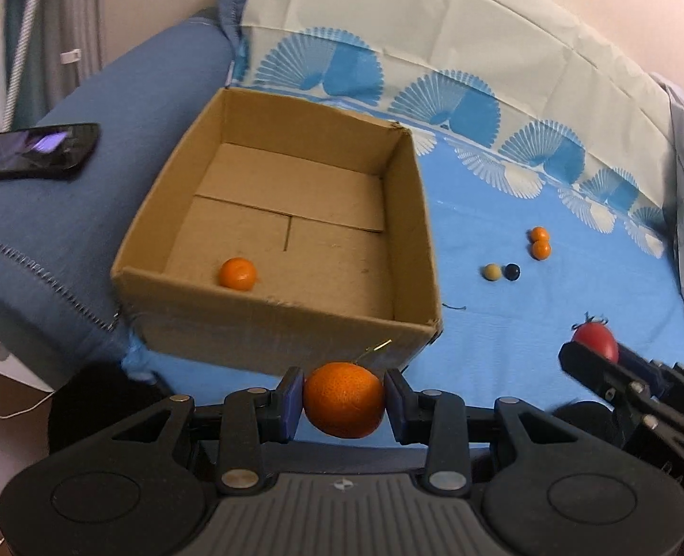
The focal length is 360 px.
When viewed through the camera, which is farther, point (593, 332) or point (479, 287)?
point (479, 287)

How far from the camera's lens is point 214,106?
0.410 m

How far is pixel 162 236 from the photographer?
340 millimetres

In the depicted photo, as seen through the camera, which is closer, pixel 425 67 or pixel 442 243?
pixel 442 243

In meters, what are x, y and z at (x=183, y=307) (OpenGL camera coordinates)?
(-0.129, -0.023, -0.267)

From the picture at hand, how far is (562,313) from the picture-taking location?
1.715ft

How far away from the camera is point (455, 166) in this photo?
0.684m

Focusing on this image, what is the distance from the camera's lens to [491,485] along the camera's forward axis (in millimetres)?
54

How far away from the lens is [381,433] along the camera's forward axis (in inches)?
13.75

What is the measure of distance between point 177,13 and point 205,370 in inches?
36.04

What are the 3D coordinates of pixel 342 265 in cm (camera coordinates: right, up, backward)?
(0.0, 1.5, -43.2)

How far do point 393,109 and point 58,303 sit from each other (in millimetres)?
707

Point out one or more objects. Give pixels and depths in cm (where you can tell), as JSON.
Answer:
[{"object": "blue patterned cloth", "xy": [523, 344], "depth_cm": 46.4}, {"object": "black phone", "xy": [38, 150]}, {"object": "open cardboard box", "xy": [280, 339], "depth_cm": 29.9}, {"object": "beige ball", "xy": [492, 273], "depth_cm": 51.4}, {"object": "orange mandarin", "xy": [344, 399], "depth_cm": 12.5}]

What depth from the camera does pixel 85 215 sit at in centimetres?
25.5

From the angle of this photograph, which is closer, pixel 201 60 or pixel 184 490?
pixel 184 490

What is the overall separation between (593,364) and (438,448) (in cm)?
12.1

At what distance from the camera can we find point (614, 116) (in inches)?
25.81

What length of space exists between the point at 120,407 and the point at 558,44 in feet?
3.295
